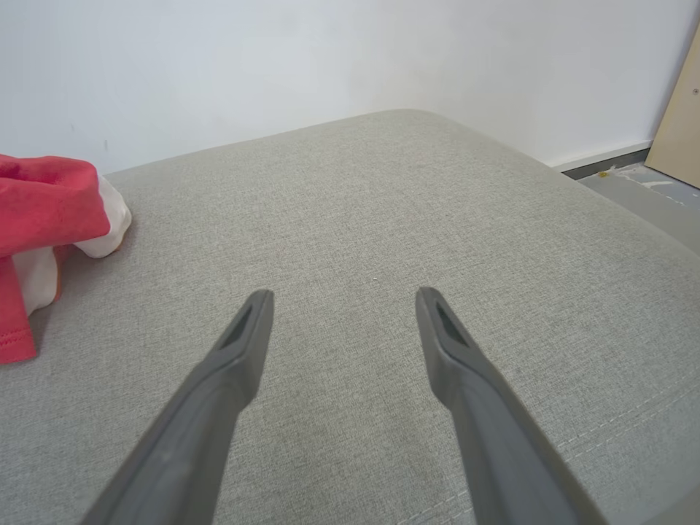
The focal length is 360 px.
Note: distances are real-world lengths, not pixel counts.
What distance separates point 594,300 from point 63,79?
738mm

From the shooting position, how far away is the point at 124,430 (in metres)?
0.18

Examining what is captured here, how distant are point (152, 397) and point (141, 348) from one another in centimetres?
3.6

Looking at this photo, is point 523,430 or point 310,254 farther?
point 310,254

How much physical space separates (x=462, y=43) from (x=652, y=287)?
2.088 ft

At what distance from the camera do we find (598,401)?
17.7 centimetres

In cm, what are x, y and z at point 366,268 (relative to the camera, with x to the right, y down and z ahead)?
(1.2, 0.4, 25.3)

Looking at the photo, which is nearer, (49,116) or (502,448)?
(502,448)

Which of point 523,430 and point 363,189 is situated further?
point 363,189

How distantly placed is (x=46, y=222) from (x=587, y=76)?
1010mm

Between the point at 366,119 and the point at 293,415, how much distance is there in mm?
442

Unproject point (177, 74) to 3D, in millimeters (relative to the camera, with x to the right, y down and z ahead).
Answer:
(-276, -301, 588)

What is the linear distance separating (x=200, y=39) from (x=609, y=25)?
820mm

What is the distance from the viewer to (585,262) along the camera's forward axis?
0.24 meters

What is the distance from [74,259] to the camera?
280mm

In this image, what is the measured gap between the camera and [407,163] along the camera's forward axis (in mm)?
371

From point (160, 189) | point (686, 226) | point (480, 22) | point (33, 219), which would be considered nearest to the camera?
point (33, 219)

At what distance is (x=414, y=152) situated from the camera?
0.40 metres

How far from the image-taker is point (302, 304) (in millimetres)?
234

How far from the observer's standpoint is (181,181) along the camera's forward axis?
0.38 m

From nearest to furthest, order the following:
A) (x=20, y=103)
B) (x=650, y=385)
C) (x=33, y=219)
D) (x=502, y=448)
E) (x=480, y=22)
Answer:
(x=502, y=448), (x=650, y=385), (x=33, y=219), (x=20, y=103), (x=480, y=22)

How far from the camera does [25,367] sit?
0.21 m

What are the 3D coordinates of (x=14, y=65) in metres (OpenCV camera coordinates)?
(-0.488, -0.288, 0.516)
